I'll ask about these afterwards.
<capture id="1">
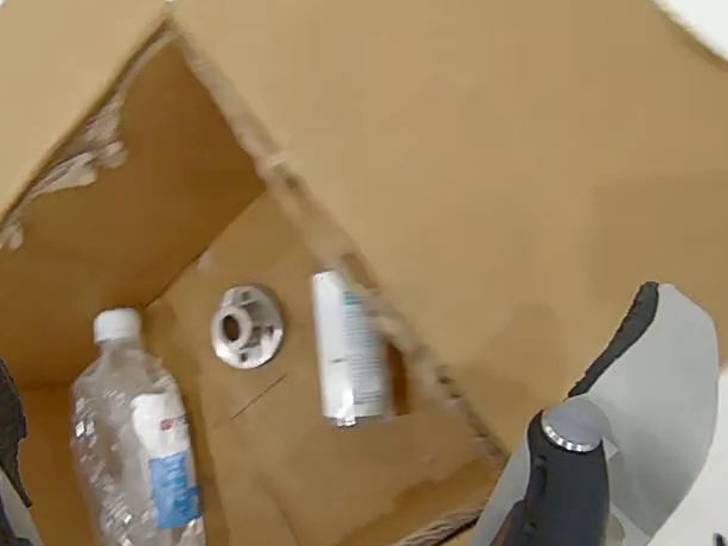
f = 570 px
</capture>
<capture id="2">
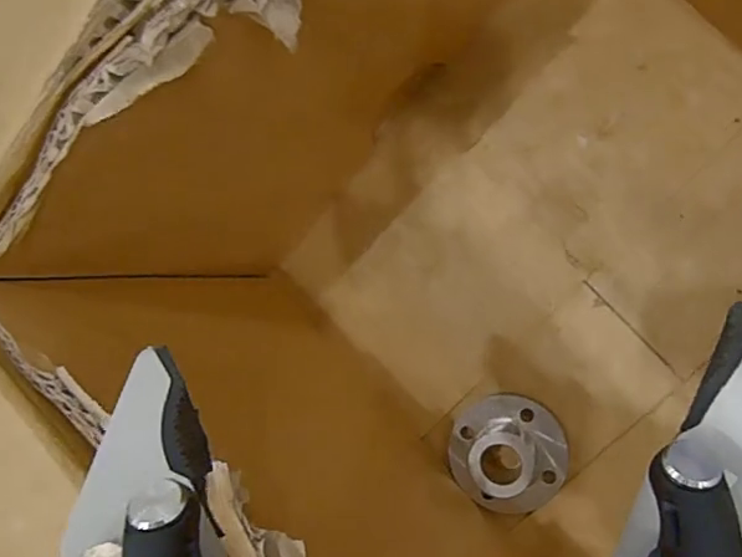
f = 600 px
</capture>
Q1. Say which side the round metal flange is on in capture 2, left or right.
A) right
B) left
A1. A

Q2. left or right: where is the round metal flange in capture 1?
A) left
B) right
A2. A

